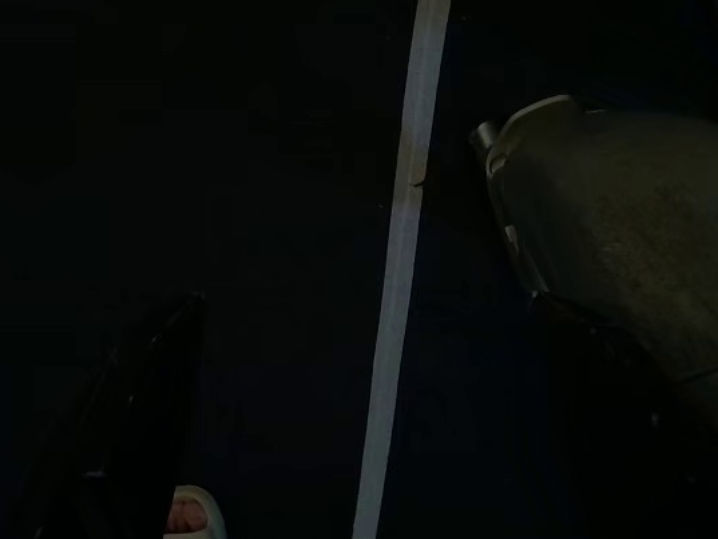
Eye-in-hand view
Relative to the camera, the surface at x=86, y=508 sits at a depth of 7 cm.
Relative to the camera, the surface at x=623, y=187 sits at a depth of 13 cm.
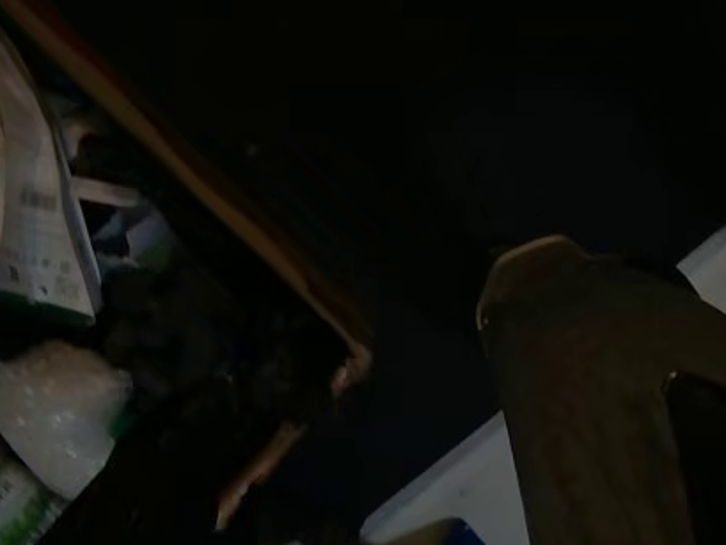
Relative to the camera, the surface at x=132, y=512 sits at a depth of 8 cm.
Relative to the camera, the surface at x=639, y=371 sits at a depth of 14 cm.
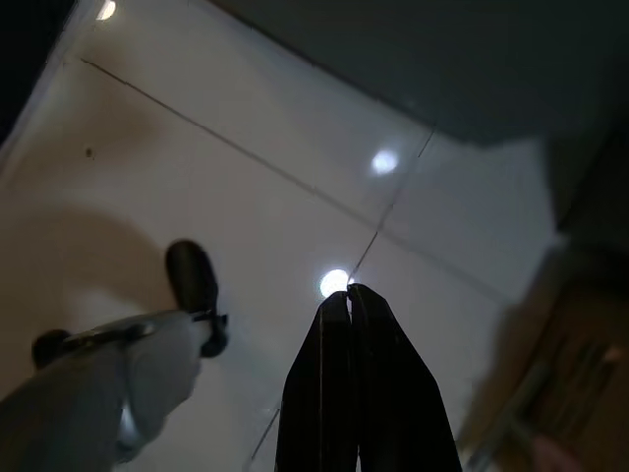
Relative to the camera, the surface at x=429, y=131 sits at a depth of 67 cm.
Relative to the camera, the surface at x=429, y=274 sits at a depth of 69 cm.
